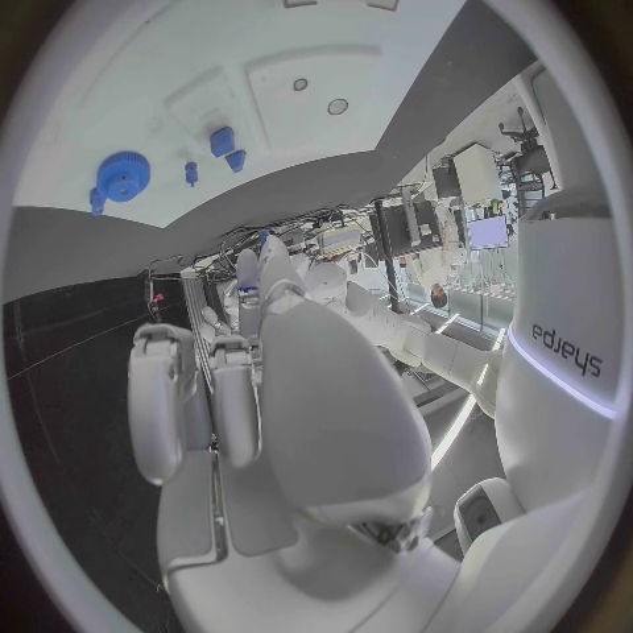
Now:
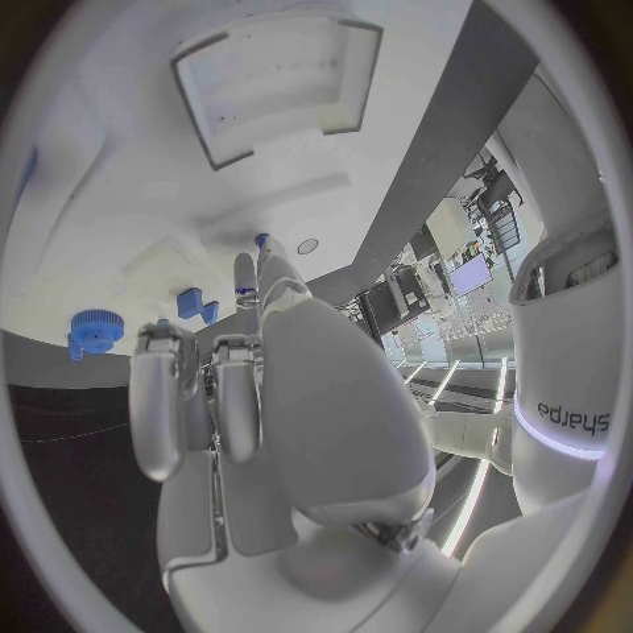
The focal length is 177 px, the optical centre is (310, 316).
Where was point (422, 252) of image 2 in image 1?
[444, 190]
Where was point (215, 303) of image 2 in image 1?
[243, 153]
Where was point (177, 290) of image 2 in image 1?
[212, 127]
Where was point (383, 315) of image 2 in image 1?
[395, 238]
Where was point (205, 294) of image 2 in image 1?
[237, 137]
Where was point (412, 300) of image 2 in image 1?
[425, 231]
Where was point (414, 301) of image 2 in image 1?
[428, 233]
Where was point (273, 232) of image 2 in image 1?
[310, 81]
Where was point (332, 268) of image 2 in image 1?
[355, 147]
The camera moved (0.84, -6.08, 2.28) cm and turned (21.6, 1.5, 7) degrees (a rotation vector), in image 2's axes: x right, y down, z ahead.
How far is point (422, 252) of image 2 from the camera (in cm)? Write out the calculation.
Match in image 1: (444, 190)
Lens distortion: too large to triangulate
Depth ≈ 212.8 cm
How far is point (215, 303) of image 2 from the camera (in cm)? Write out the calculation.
Match in image 1: (243, 153)
Lens distortion: too large to triangulate
Depth ≈ 18.2 cm
